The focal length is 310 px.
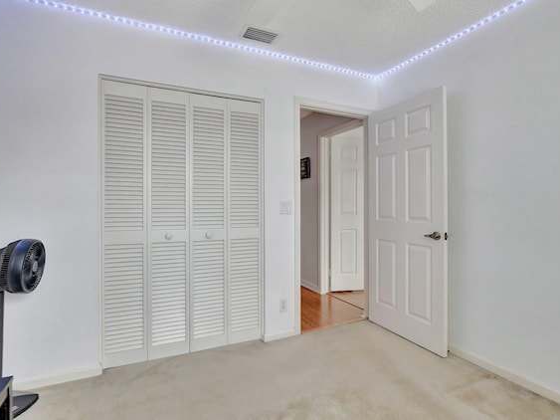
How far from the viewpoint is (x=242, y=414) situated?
1.67m

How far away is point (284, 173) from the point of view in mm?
2675

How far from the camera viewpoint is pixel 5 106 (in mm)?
1880

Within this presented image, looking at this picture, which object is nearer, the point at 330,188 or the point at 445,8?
the point at 445,8

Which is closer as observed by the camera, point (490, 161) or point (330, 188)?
point (490, 161)

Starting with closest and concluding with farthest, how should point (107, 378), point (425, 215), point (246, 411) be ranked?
point (246, 411), point (107, 378), point (425, 215)

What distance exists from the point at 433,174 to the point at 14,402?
303 cm

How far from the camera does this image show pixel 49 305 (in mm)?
1965

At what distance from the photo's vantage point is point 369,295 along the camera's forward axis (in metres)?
3.04

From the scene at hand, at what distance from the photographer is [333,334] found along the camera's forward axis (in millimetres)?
2703

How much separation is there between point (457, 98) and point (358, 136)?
1832 millimetres

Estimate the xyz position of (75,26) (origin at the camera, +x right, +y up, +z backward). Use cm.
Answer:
(-133, 119, -203)

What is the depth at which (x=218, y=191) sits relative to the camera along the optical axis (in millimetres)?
2465

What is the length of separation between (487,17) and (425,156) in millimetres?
998

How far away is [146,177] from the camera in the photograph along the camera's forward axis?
2228mm

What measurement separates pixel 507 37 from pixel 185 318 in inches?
118

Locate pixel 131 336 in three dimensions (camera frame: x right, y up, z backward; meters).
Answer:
(-1.05, -0.90, -2.19)

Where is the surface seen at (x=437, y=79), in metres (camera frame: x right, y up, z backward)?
(1.30, 1.08, -2.49)

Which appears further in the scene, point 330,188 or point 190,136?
point 330,188

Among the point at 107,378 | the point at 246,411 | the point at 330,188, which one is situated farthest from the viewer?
the point at 330,188

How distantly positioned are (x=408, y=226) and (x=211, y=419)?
197 centimetres

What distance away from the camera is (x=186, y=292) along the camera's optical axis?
7.73 ft

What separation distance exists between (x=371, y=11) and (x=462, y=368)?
2516mm
